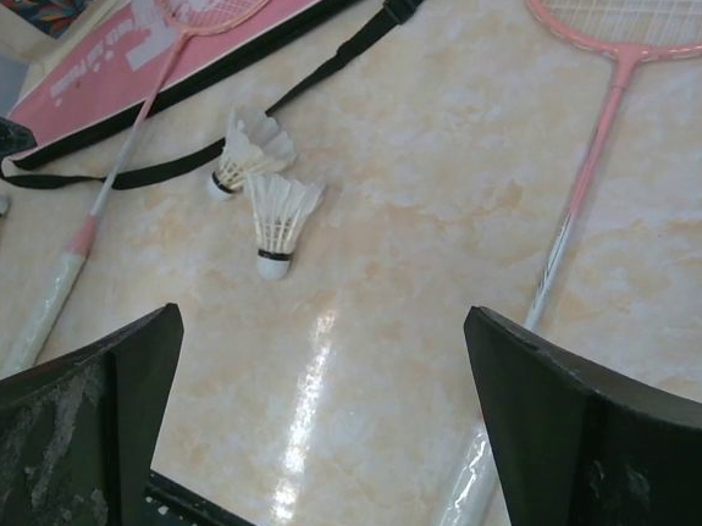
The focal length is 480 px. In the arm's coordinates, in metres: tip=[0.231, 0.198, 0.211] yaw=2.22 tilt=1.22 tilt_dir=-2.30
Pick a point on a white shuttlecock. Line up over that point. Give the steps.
White shuttlecock: at (282, 200)
Where the gripper would land: (464, 363)
Offset right in the picture: about -0.113 m
Offset up in the picture: about 0.118 m
Picture right, in the arm's axes = (cos(yaw), sin(yaw)) = (cos(2.22), sin(2.22)) = (-0.605, 0.797)
Picture up, in the arm's axes = (-sin(yaw), cos(yaw)) = (-0.797, -0.605)
Move = offset right * picture right + offset up * picture up = -0.113 * (-0.605, 0.797) + 0.118 * (-0.797, -0.605) = (-0.026, -0.161) m
Target = tip + move = (0.231, 0.198) + (-0.026, -0.161) = (0.205, 0.037) m
Distance to move = sqrt((-0.026)^2 + (-0.161)^2) = 0.163 m
Lined up to begin with (within 0.02 m)? 0.163 >= 0.02, so no
